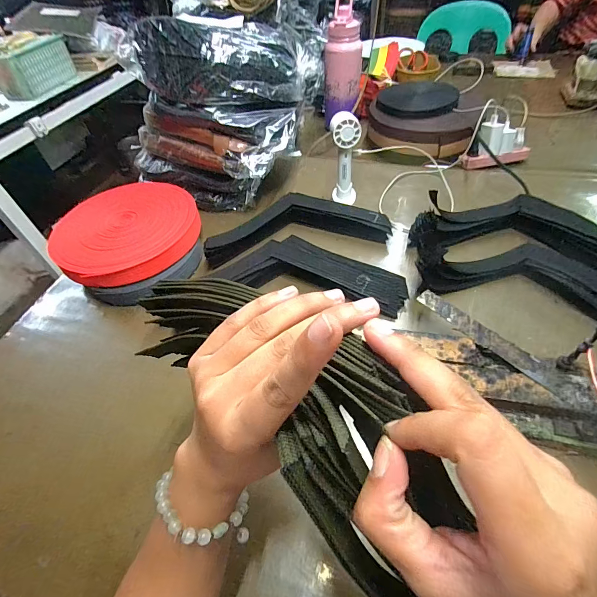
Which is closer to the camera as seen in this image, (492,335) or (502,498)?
(502,498)

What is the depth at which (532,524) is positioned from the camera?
9.7cm

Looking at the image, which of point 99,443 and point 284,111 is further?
point 284,111

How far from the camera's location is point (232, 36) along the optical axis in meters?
0.56

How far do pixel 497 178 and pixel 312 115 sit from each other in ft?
1.81

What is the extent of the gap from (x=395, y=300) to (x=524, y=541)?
0.43 metres

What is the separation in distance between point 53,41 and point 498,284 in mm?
1637

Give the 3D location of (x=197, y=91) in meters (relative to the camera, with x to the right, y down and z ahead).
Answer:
(-0.176, -0.360, 0.598)

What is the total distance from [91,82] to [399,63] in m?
1.15

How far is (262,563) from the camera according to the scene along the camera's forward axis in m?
0.34

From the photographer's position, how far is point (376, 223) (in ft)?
2.02

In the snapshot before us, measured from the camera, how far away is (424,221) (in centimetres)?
55.9

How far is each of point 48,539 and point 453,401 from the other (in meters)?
0.46

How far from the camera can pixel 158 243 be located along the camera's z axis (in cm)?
55.5

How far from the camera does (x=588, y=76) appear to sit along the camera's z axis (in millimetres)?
918

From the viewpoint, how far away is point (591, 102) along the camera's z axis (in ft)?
3.08

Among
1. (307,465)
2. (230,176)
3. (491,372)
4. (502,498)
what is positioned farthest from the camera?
(230,176)

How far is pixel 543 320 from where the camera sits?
486 millimetres

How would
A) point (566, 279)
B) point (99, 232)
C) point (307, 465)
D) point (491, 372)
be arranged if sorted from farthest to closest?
point (99, 232) > point (566, 279) > point (491, 372) > point (307, 465)

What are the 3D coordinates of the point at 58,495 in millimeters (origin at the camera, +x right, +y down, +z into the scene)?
(-275, 226, 394)

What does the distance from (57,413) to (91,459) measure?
0.306 ft

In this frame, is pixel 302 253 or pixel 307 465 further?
pixel 302 253

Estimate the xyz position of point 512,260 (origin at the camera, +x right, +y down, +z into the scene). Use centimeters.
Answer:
(34.0, -6.0, 54.5)
